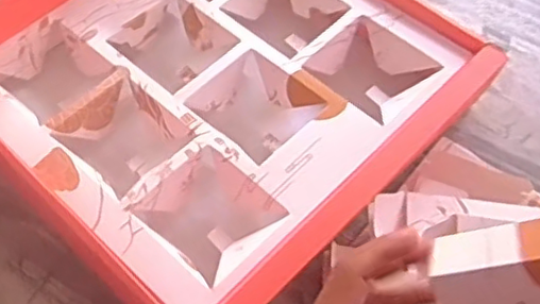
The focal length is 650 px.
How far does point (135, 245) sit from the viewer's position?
1.551ft

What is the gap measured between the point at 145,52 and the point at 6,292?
0.26 metres

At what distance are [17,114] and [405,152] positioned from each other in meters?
0.32

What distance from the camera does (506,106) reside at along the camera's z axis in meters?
0.66

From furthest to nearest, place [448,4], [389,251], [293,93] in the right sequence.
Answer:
[448,4] > [293,93] > [389,251]

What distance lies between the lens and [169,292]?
1.513 feet

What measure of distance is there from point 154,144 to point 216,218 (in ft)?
0.28

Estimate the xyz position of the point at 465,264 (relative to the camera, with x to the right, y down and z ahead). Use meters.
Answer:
(0.095, 0.057, 0.345)

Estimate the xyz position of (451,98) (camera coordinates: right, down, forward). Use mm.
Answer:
(150, -45, 596)

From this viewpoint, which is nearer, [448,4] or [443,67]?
[443,67]

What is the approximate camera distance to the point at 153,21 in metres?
0.61

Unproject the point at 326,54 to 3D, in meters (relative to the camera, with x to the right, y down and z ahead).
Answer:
(0.048, -0.087, 0.612)

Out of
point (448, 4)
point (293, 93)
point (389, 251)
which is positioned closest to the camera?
point (389, 251)

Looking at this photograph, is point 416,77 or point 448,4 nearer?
point 416,77

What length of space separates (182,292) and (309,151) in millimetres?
155

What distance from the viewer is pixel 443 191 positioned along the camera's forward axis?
573 mm

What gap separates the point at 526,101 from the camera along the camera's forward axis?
66.4 cm

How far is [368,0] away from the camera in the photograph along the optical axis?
62.9 cm

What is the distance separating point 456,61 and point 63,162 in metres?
0.34

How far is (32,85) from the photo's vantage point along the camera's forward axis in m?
0.58

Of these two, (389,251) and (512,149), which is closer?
(389,251)

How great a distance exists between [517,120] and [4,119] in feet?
1.51

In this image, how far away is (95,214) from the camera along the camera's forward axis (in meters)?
0.48
